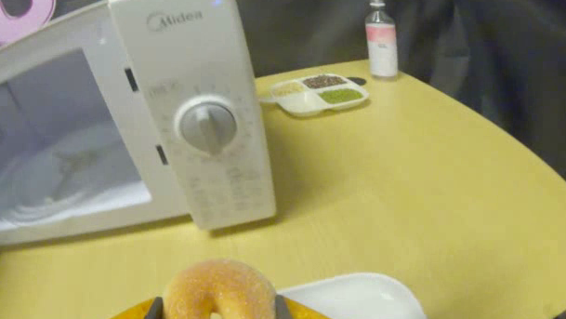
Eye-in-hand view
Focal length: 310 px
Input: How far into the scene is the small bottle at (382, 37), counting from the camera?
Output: ~20.8 inches
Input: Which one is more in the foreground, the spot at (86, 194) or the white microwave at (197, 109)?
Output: the white microwave at (197, 109)
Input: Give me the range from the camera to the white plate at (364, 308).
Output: ~7.9 inches
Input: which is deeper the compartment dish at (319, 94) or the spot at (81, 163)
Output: the compartment dish at (319, 94)
